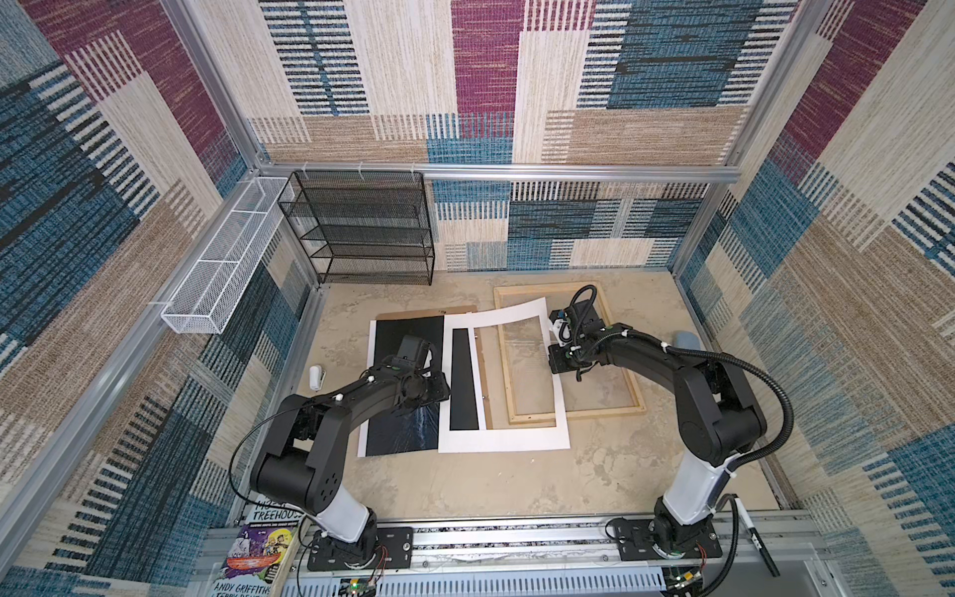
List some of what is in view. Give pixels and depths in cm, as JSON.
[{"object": "black wire shelf rack", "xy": [355, 227], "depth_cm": 112.9}, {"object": "small white plastic device", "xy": [317, 375], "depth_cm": 96.4}, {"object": "white wire mesh basket", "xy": [204, 302], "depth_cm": 71.4}]
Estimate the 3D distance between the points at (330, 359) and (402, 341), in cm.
37.8
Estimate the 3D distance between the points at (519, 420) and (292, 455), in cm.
54.7
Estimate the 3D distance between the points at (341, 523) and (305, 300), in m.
0.812
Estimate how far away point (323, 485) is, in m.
0.455
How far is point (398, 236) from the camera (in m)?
1.164
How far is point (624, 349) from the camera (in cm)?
66.1
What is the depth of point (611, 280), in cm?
121.7
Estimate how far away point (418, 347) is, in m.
0.773
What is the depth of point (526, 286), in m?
1.201
